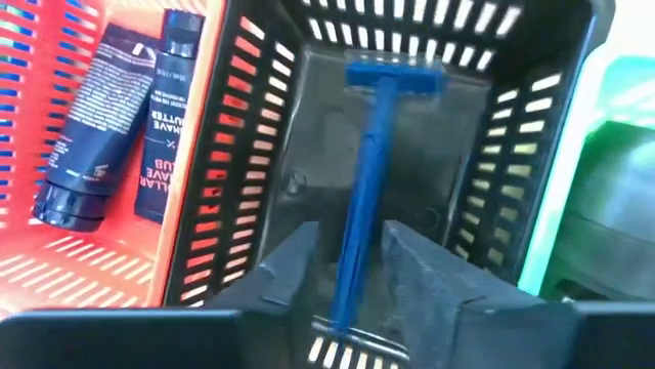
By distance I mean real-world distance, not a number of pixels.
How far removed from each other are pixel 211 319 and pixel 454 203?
0.430 feet

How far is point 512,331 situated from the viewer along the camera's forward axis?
0.046m

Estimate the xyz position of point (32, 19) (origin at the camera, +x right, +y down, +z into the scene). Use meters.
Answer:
(-0.144, -0.081, 0.162)

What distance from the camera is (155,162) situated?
15.8cm

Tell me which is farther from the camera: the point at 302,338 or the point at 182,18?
the point at 182,18

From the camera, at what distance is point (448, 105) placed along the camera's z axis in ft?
0.467

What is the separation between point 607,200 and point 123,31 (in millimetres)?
215

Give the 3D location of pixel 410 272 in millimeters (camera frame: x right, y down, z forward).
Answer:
(20, 21, 81)

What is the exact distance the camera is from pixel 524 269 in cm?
9.2

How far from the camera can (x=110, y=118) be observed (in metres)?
0.163

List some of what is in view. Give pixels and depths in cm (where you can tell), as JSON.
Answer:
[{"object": "blue razor", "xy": [369, 195]}, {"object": "black basket", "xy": [532, 133], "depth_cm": 10.2}]

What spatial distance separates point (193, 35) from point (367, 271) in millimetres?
132

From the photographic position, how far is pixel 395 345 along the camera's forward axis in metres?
0.150

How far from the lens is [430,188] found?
147mm

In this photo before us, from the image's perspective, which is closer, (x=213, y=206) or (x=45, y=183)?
(x=213, y=206)

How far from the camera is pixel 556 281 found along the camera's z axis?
10.6 centimetres

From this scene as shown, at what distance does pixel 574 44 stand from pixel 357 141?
84mm

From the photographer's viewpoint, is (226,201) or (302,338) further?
(226,201)
